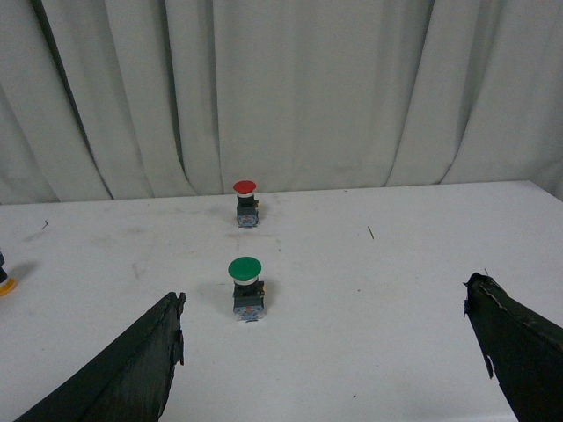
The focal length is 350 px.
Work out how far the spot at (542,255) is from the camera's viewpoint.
approx. 530 millimeters
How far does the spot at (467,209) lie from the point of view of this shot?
approx. 643 millimeters
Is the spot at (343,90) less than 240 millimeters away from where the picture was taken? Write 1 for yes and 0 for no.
0
